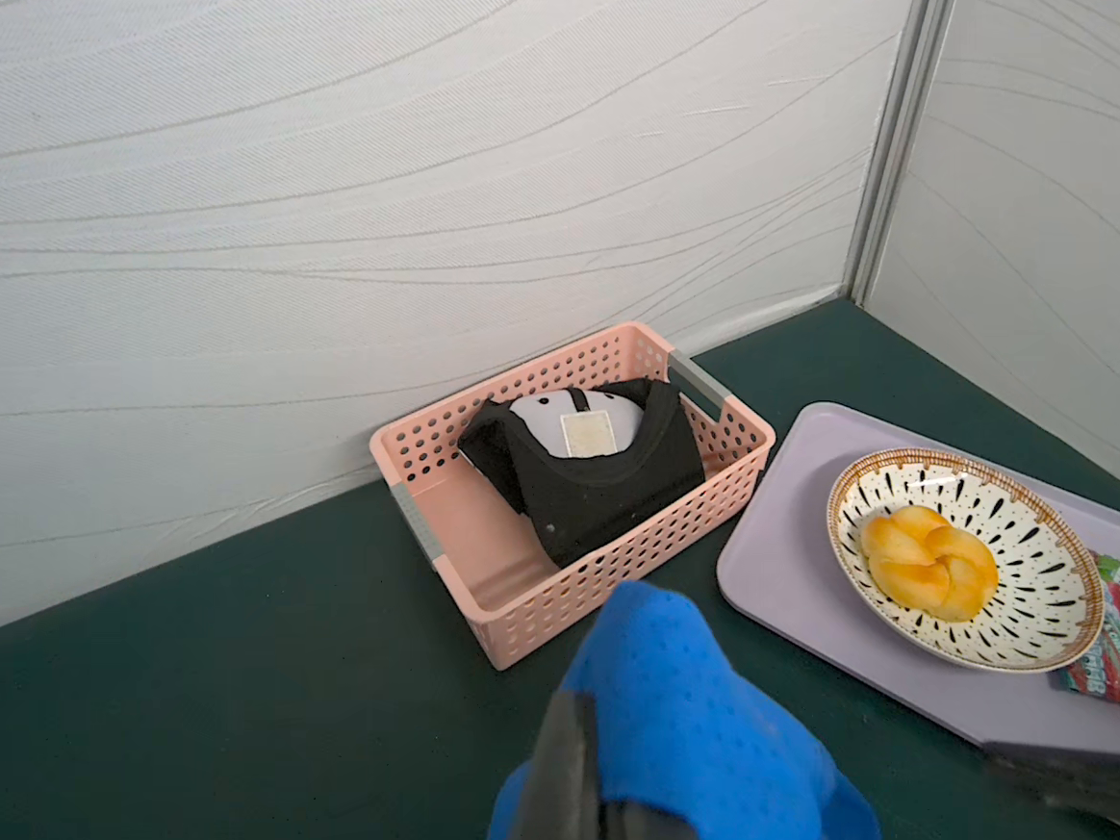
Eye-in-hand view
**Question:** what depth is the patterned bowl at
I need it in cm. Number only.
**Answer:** 50.0

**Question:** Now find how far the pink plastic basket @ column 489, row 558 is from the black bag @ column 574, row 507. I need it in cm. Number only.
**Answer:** 8.6

